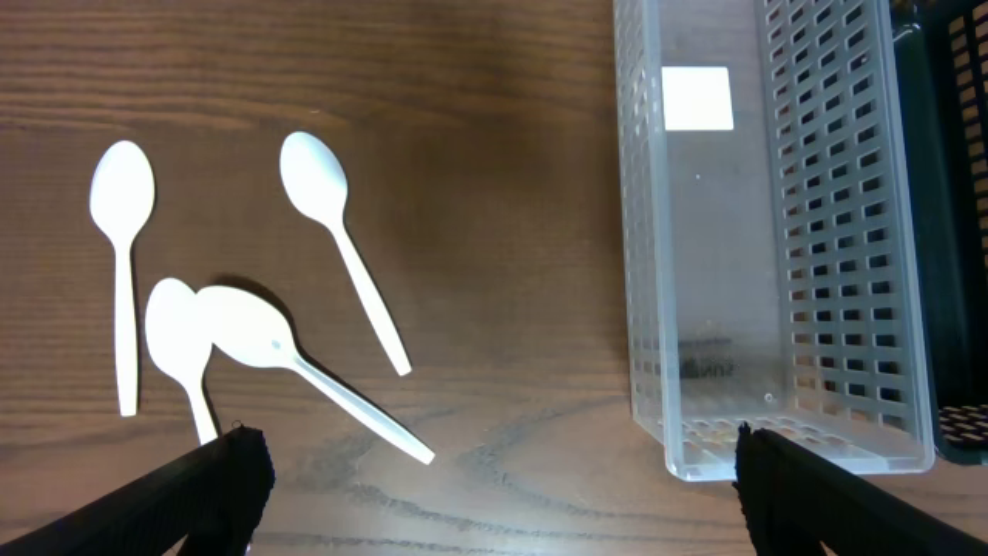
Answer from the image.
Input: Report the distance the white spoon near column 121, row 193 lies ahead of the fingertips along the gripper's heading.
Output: 22.7 cm
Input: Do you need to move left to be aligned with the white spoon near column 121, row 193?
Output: Yes
